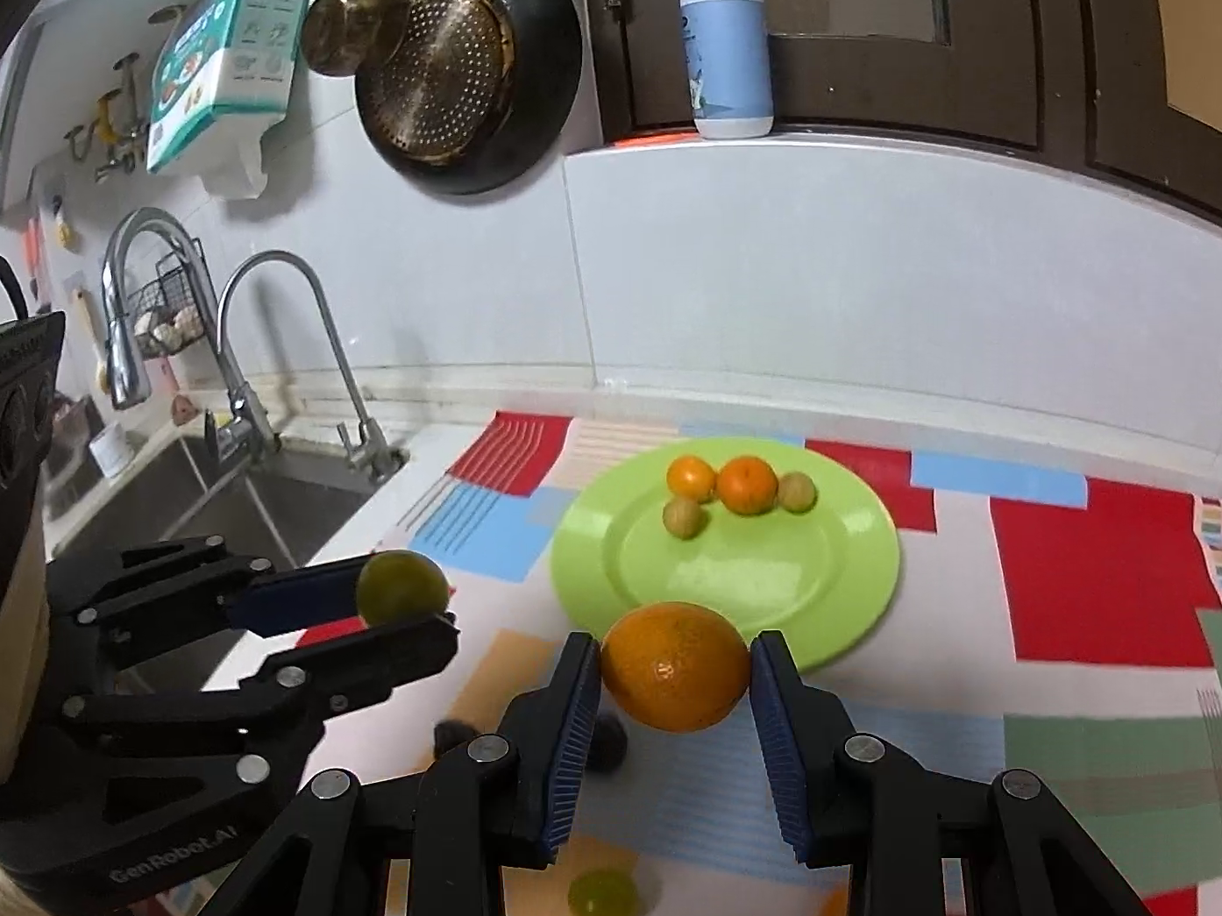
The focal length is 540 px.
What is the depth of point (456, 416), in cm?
52.7
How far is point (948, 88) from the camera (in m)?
0.28
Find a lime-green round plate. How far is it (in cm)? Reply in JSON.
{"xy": [842, 600], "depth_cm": 29.2}
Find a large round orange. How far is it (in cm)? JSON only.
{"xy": [676, 666], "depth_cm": 10.7}
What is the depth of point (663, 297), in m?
0.40
